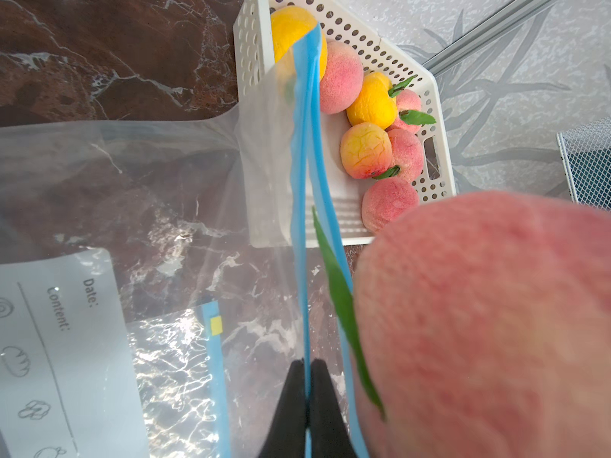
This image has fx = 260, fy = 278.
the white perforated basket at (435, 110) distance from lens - 16.8 inches
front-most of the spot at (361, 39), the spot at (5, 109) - the spot at (5, 109)
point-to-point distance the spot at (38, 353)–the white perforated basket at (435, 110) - 21.0 inches
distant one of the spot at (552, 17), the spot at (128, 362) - the spot at (552, 17)
